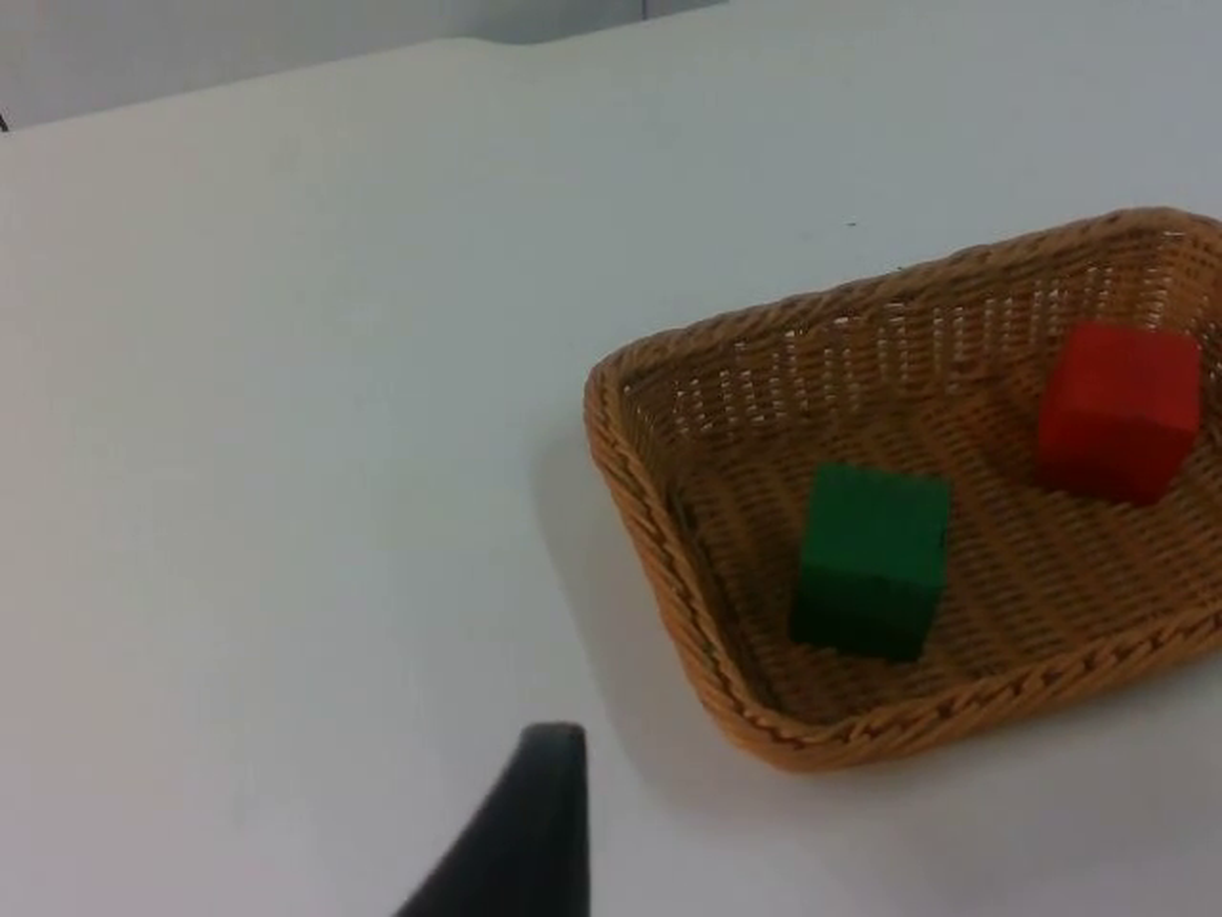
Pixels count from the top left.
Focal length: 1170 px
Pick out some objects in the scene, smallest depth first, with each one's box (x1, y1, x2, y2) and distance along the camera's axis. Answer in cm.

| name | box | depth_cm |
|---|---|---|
| green cube | [790, 464, 951, 661] | 40.3 |
| red cube | [1037, 323, 1201, 504] | 44.3 |
| brown wicker basket | [584, 208, 1222, 770] | 49.1 |

